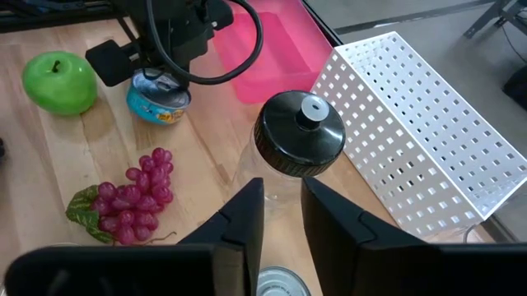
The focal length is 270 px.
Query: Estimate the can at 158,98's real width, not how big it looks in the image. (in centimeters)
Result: 7.3cm.
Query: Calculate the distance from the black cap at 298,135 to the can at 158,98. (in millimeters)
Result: 235mm.
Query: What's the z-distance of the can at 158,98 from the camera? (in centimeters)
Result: 34.9cm.
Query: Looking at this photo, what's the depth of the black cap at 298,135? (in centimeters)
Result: 18.6cm.
